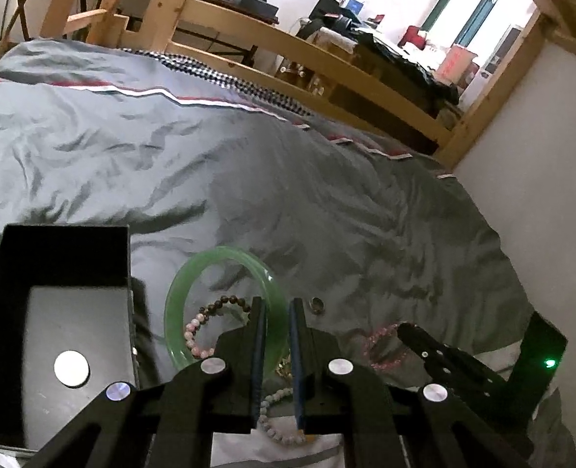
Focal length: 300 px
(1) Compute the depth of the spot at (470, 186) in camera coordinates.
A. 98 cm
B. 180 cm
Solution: A
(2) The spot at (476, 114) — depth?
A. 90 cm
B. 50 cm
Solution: A
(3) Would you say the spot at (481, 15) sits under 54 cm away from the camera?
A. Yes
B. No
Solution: B
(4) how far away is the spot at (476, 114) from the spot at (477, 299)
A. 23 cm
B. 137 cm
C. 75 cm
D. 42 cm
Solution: C
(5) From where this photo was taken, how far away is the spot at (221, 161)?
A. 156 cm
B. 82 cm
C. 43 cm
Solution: C
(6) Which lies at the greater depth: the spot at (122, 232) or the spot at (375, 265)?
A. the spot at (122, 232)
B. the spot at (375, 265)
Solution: B
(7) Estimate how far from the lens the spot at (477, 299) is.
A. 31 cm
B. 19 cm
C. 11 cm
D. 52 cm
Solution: D
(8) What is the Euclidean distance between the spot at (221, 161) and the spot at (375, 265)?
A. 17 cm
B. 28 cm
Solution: B
